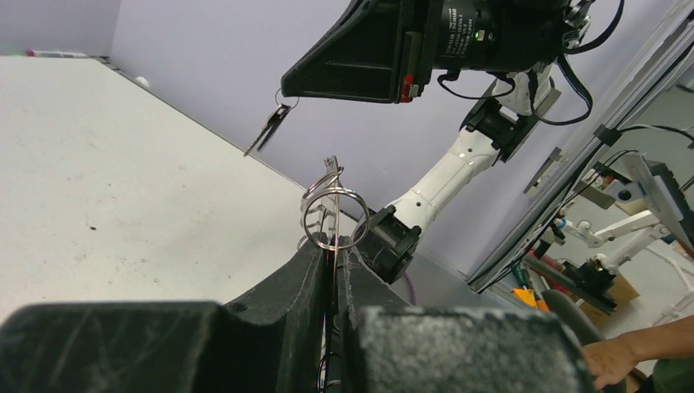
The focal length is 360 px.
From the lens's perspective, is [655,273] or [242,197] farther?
[655,273]

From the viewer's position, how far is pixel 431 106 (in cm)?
72.5

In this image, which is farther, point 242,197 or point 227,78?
point 227,78

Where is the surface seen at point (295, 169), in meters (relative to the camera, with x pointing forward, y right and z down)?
(0.842, -0.117, -0.075)

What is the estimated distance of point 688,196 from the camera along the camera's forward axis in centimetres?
63.2

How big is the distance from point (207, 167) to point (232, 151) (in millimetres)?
111

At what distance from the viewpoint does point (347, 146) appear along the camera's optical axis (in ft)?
2.611

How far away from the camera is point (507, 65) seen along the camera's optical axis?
0.281 metres

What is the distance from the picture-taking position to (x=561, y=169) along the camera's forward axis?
2.277ft

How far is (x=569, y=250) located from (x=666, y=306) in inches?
48.54

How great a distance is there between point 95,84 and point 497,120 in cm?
75.2

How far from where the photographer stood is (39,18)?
0.680m

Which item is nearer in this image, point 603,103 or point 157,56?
point 603,103

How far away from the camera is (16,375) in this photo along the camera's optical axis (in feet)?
0.096

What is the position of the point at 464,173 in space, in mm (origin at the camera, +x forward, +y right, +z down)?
(498, 168, -39)

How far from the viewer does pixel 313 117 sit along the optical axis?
0.793 meters

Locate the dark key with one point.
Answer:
(272,124)

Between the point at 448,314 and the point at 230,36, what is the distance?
2.859 ft
